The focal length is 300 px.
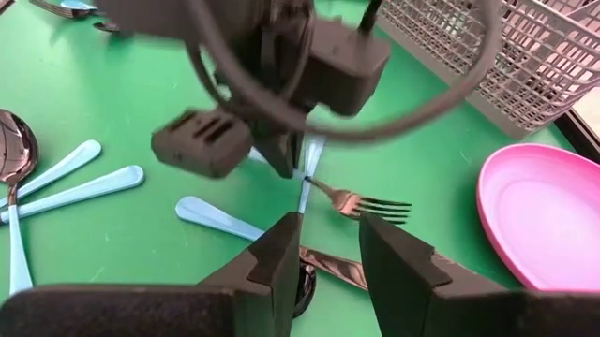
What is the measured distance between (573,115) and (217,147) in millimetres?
468

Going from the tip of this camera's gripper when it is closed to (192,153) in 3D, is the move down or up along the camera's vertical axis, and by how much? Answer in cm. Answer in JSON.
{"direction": "up", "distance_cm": 2.7}

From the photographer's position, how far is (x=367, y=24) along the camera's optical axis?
0.608ft

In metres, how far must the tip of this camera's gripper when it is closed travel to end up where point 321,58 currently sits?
0.102

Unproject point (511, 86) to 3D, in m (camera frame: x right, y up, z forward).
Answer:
(0.249, 0.100, 0.358)

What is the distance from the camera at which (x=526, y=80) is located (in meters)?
0.339

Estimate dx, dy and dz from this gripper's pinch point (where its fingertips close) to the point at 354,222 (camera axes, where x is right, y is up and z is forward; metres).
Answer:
(0.038, -0.028, 0.165)

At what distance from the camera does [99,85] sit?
33.0cm

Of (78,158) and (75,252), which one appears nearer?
(75,252)

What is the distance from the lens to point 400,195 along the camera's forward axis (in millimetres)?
300

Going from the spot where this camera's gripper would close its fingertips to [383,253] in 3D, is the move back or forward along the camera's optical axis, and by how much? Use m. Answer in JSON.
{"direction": "back", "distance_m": 0.028}

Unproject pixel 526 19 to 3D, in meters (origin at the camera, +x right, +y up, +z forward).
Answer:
(0.238, 0.160, 0.319)

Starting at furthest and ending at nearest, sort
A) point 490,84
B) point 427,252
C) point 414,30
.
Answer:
point 414,30 → point 490,84 → point 427,252

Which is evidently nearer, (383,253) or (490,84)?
(383,253)

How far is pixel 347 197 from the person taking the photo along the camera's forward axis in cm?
27.4

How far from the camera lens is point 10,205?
0.766 ft

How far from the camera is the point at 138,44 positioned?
38.3 centimetres

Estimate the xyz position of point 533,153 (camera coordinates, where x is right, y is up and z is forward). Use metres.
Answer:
(0.256, 0.019, 0.331)

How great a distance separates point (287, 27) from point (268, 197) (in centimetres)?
15.0

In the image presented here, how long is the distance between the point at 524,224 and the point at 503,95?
0.165 meters

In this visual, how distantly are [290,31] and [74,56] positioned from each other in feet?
1.042

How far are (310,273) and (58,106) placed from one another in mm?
300

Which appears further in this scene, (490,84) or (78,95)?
(490,84)

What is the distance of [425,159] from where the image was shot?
1.094 ft

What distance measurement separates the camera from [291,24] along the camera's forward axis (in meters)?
0.175

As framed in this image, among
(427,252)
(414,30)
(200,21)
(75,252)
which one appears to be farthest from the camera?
(414,30)

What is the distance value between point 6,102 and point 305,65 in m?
0.318
